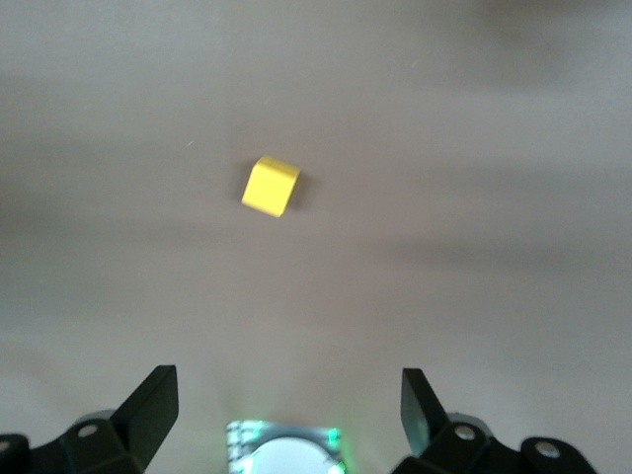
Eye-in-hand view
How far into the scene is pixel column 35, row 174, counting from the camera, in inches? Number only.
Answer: 20.1
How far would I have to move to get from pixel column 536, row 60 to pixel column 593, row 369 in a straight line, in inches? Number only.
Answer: 18.4
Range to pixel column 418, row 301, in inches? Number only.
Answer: 21.8
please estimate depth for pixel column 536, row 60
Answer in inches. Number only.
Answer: 16.6
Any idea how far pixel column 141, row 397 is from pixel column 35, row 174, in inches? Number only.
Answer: 20.6
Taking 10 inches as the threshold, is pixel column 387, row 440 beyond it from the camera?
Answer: yes
